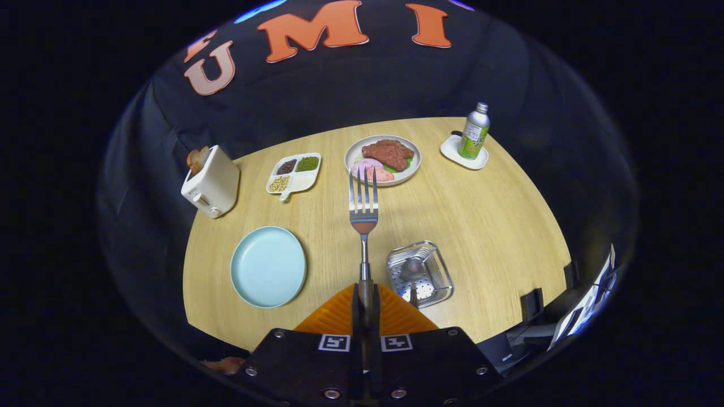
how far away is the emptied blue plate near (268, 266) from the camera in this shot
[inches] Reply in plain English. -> The distance between the lens and the emptied blue plate near (268, 266) is 13.7 inches.
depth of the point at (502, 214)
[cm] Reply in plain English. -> Relative to the camera, the point at (502, 214) sits at a depth of 34.5 centimetres.
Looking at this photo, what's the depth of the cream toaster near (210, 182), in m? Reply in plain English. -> Looking through the camera, the cream toaster near (210, 182) is about 0.371 metres away.
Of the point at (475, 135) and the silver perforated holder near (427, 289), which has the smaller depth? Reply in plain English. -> Between the point at (475, 135) and the silver perforated holder near (427, 289), the one that comes first in depth is the silver perforated holder near (427, 289).
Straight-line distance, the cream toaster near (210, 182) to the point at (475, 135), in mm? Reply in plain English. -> Between the cream toaster near (210, 182) and the point at (475, 135), the distance is 716 millimetres.
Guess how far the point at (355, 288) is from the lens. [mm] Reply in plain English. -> From where the picture was taken, the point at (355, 288) is about 128 millimetres away.
